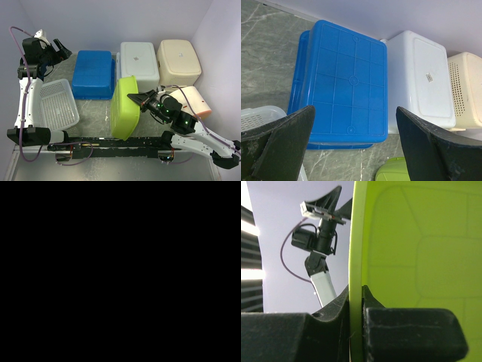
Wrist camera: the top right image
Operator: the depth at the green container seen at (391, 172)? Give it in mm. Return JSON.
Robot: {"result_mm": 473}
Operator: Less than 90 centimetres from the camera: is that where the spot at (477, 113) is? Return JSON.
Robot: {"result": true}
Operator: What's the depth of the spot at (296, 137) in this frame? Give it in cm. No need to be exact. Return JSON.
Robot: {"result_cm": 10}
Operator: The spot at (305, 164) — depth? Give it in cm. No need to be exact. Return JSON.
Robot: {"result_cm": 43}
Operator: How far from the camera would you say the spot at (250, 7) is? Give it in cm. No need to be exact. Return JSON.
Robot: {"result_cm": 45}
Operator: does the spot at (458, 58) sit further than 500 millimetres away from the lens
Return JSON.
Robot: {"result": true}
